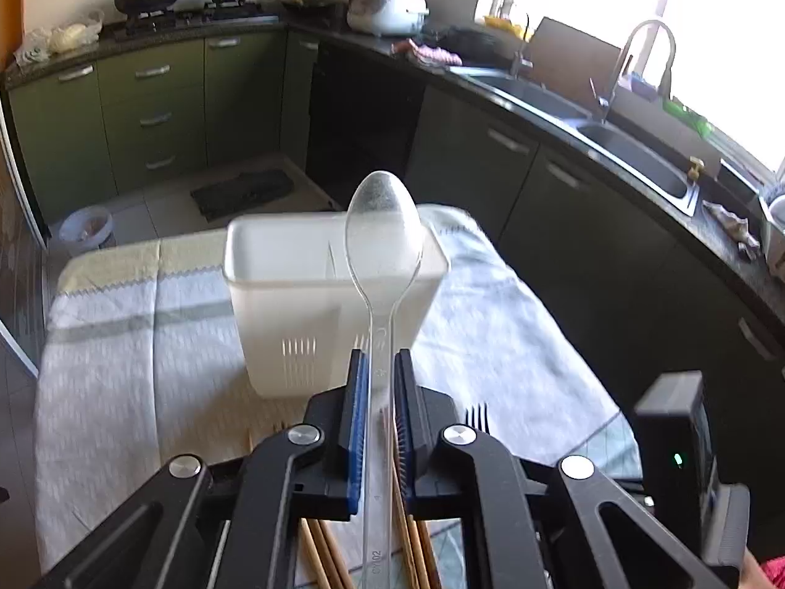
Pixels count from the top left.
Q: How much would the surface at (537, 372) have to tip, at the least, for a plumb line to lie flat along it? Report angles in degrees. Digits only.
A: 90
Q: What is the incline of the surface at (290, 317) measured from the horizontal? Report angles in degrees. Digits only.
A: 88
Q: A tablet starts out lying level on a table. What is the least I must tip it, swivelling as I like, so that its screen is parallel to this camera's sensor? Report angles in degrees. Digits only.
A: 44
